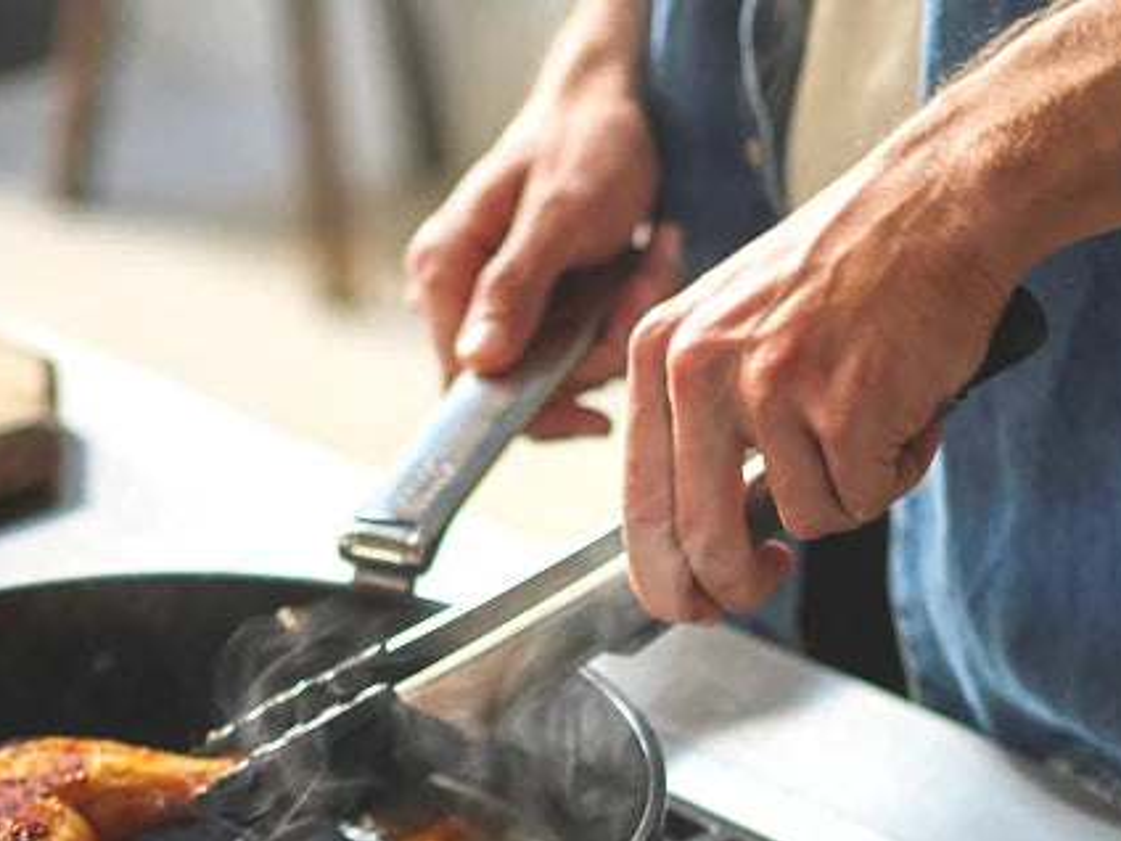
### Any idea how far the metal tongs at [511, 630] is from the surface at [1066, 437]?
0.9 ft

### How far away does the metal tongs sit from the point where this was shot?
4.0 ft

### Is the surface at [305, 781] less than 2 ft from the camera? Yes or no?
no

